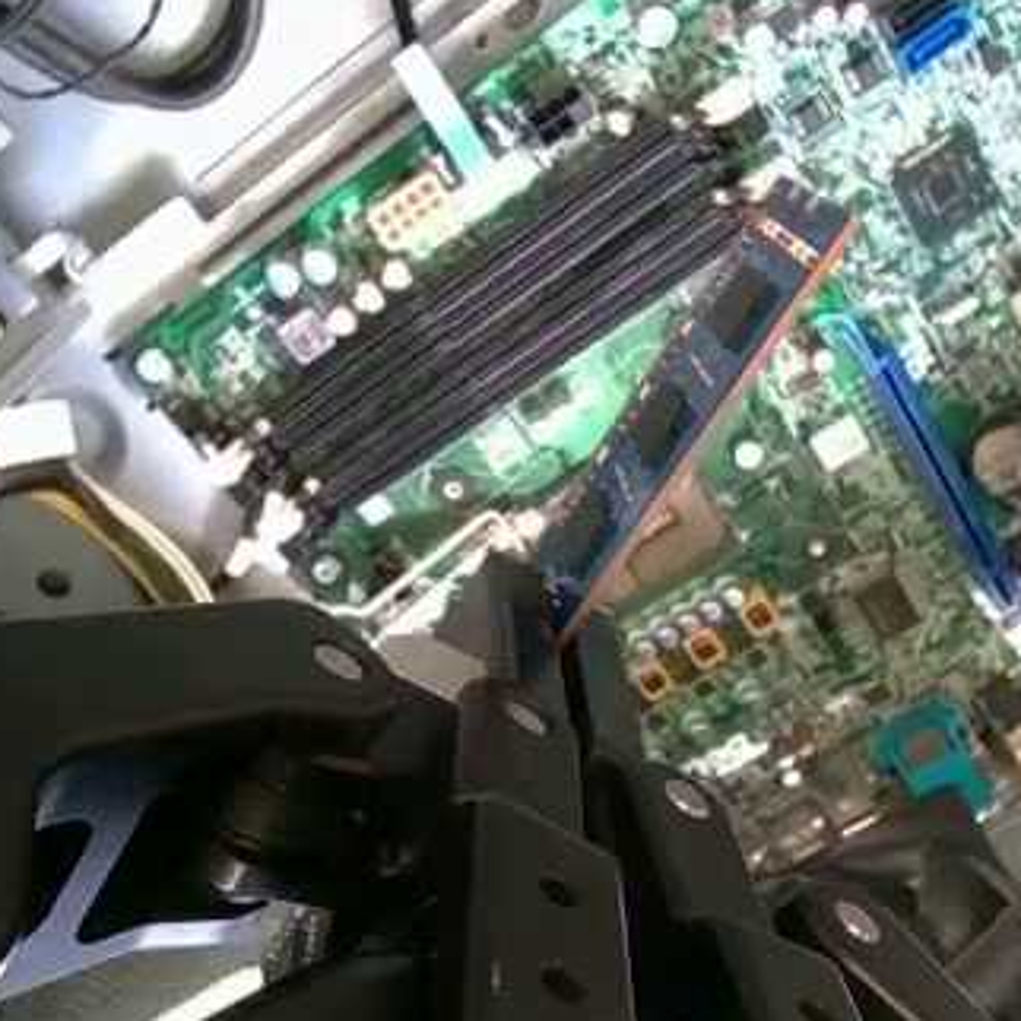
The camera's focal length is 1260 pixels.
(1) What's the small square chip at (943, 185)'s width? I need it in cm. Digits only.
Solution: 2.2
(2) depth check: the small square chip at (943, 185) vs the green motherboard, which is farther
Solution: green motherboard
